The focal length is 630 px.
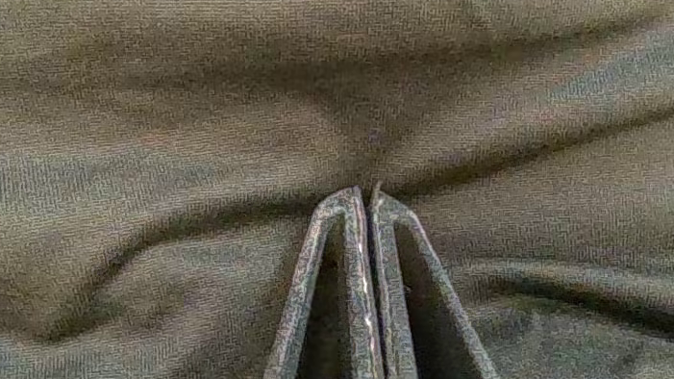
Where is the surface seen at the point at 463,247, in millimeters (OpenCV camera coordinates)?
(28, 13, 138)

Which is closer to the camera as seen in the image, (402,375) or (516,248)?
(402,375)

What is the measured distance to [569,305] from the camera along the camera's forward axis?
14.6 cm

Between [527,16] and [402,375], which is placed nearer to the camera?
[402,375]

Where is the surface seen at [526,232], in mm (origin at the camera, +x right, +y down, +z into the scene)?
(42, 10, 141)

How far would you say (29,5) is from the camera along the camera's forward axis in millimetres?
110

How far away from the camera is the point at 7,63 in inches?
4.46

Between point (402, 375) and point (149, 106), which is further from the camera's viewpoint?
point (149, 106)

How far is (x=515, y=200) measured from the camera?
0.14 m

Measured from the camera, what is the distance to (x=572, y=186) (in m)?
0.14

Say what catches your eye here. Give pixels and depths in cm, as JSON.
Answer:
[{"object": "garment", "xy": [77, 164], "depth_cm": 11.8}]

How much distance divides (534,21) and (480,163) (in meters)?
0.03

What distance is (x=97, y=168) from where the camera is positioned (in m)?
0.12

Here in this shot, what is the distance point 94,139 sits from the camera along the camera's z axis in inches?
4.73

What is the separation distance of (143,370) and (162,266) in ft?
0.07

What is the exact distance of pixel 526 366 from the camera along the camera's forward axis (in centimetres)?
14.0

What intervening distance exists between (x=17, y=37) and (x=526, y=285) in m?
0.12

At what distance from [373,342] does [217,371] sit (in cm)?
4.5
